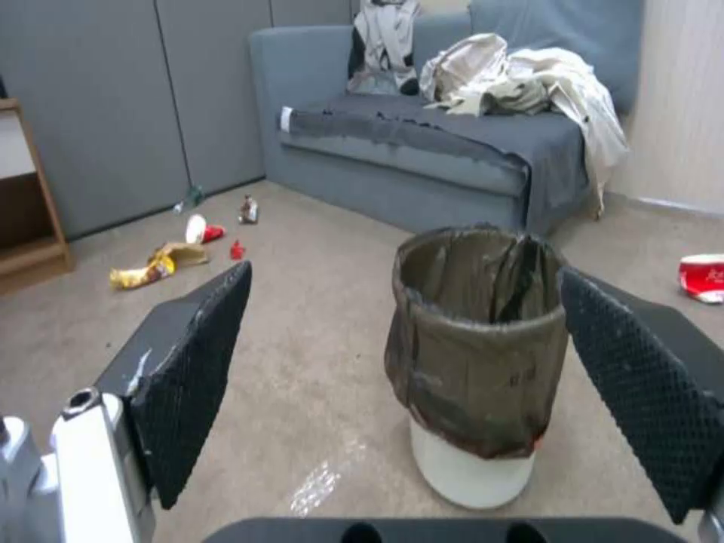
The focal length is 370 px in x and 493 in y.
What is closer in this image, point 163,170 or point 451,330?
point 451,330

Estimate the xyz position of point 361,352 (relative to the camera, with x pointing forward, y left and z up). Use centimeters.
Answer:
(85.6, 0.0, -12.9)

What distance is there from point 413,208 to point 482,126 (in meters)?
0.304

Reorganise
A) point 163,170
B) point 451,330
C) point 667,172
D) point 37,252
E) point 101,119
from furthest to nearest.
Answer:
point 163,170 > point 101,119 > point 667,172 > point 37,252 > point 451,330

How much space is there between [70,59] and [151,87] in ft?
0.943

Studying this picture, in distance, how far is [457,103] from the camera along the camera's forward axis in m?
1.368

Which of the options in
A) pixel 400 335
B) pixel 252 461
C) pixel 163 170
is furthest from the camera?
pixel 163 170

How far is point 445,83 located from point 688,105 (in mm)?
845

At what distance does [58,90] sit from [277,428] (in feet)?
4.804

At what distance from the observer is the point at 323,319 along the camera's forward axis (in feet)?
3.175

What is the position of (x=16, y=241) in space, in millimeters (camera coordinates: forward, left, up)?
(1307, 1231, 100)

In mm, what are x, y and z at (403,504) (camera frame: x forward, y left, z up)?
(557, -64, -255)

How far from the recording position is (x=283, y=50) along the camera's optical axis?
1.762m

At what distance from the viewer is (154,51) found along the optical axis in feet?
5.262

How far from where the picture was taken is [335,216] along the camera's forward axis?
152.9 centimetres

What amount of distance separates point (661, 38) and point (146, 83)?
2.023m

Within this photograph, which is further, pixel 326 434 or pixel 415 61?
pixel 415 61

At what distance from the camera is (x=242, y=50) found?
1.835m

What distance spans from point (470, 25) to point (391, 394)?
1.357 m

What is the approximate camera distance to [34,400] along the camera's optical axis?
79.1 cm

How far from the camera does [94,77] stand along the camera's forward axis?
1.483 m

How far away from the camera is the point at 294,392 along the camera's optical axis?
30.34 inches

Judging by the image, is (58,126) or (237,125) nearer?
(58,126)
